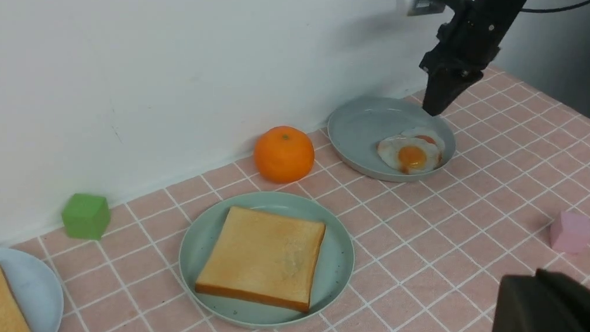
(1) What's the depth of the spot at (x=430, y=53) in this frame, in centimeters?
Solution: ~58.3 centimeters
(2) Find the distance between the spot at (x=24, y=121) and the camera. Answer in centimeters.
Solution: ~53.0 centimeters
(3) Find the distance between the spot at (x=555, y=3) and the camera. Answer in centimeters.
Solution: ~99.8 centimeters
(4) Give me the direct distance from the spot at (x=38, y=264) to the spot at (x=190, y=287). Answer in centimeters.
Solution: ~15.3 centimeters
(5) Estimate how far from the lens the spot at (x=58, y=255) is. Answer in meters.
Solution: ~0.585 meters
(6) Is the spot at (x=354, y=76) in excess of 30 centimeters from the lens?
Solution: Yes
